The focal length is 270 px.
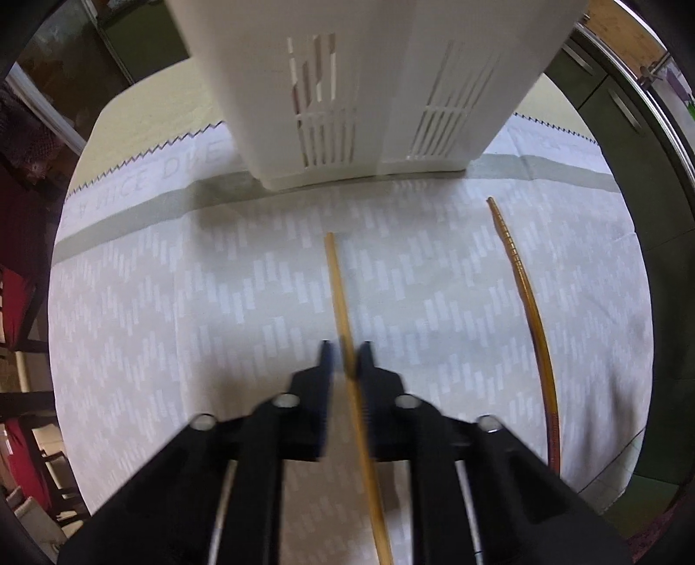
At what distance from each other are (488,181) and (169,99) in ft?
0.935

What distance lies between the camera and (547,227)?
0.147 m

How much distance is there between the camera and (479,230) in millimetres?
145

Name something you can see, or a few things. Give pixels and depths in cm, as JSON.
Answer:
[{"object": "table", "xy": [173, 304], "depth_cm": 13.1}, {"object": "white holder", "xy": [369, 87], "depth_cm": 7.7}, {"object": "pale chopstick", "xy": [337, 287], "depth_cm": 13.6}, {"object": "darker chopstick", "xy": [527, 295], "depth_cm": 13.7}]

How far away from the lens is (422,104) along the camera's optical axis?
3.49 inches

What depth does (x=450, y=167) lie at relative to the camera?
0.480 ft

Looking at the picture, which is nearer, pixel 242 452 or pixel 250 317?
pixel 242 452

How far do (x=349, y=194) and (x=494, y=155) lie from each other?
0.116 metres

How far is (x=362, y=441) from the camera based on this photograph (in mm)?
120

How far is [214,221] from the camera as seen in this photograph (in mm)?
141

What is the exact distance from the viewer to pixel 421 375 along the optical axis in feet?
0.422

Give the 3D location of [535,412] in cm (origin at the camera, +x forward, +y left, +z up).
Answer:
(12.4, -12.1, -8.1)

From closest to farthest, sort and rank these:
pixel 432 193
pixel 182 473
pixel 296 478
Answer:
1. pixel 182 473
2. pixel 296 478
3. pixel 432 193

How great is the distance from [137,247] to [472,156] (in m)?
0.221

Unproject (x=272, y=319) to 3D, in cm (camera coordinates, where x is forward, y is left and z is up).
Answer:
(13.2, 3.7, -1.7)

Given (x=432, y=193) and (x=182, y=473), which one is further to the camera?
(x=432, y=193)

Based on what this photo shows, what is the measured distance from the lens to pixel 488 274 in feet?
0.458

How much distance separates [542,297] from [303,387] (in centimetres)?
15.2
